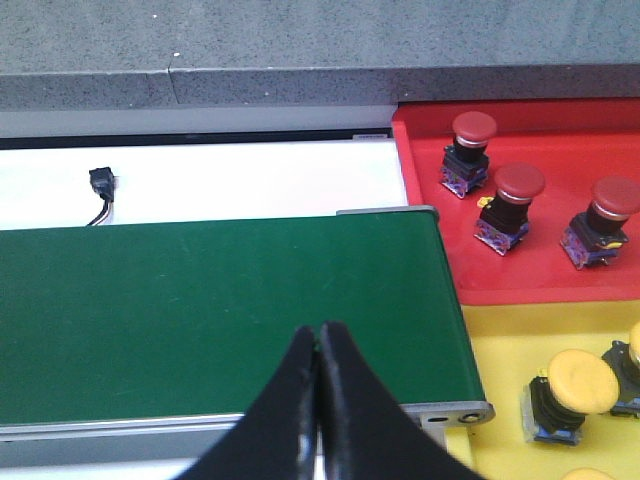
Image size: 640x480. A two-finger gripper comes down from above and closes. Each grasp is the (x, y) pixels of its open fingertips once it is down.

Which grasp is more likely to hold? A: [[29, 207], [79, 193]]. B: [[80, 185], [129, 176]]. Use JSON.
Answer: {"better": "B", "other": "misses"}

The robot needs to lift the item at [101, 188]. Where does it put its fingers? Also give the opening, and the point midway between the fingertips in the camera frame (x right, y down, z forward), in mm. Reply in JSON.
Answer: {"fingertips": [[81, 193], [128, 180]], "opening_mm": 47, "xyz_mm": [-212, -42, 498]}

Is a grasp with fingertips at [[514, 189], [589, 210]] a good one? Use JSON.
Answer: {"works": false, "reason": "finger_hits_object"}

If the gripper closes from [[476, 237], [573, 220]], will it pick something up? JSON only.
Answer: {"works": false, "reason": "slips"}

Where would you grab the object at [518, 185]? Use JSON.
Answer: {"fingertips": [[475, 193], [548, 216]]}

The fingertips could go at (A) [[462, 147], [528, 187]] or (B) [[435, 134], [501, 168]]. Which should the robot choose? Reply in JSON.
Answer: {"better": "B", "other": "finger_hits_object"}

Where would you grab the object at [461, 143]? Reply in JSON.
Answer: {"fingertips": [[436, 143], [502, 156]]}

